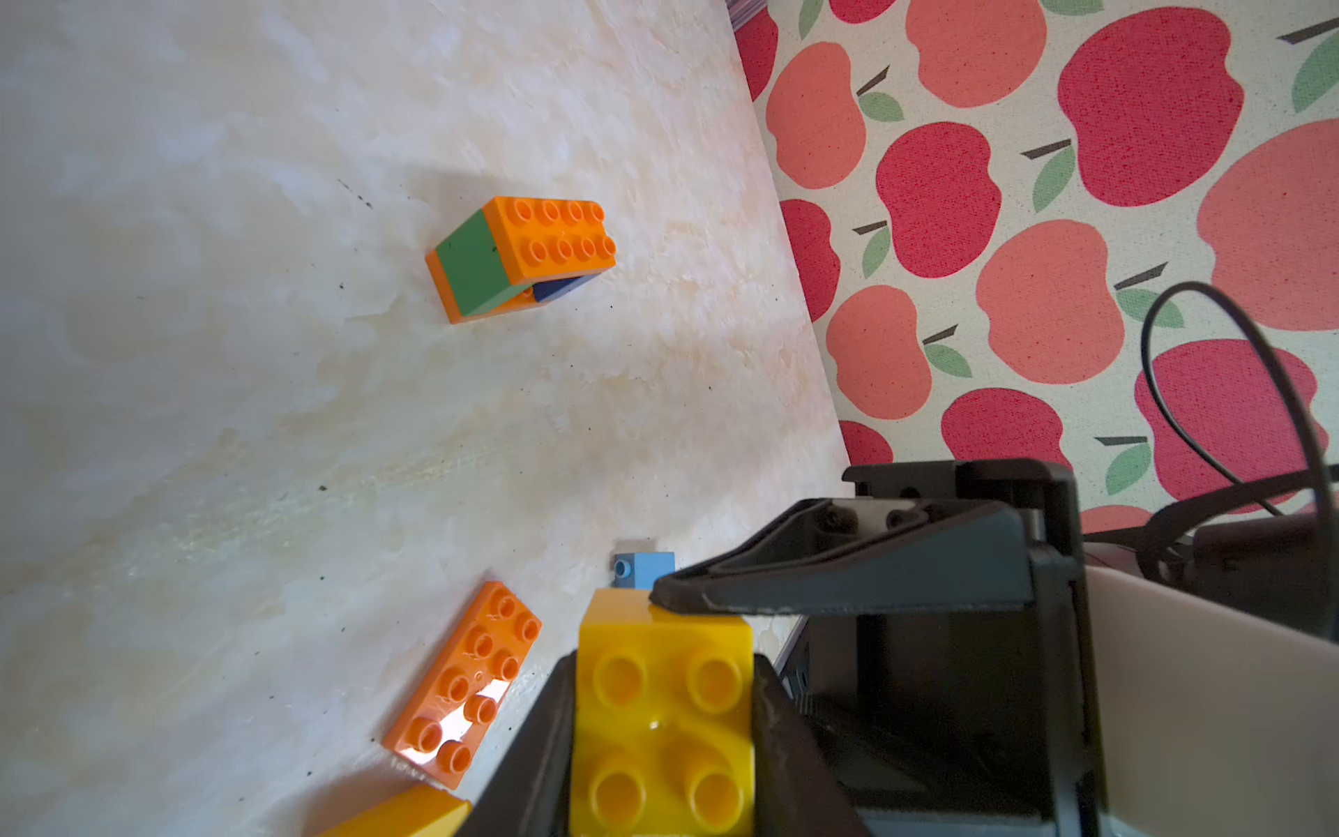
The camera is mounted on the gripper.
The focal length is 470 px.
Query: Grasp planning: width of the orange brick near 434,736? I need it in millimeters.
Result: approx. 30 millimetres
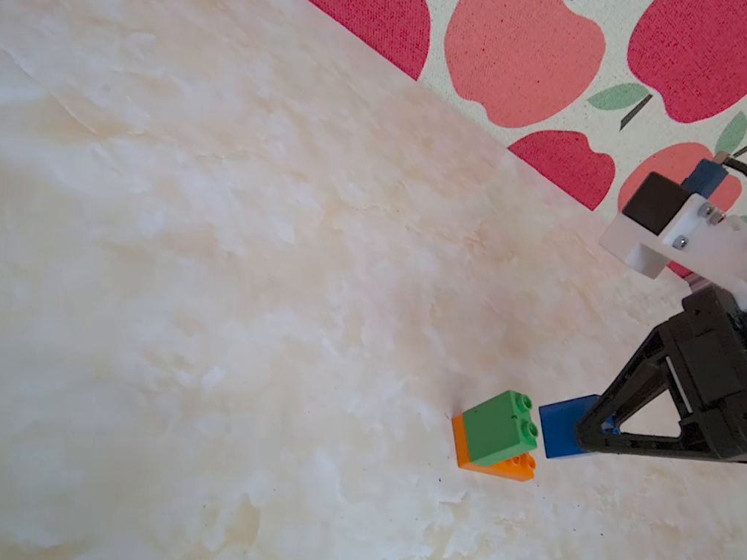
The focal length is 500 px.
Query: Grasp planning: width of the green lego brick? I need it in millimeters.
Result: approx. 41 millimetres
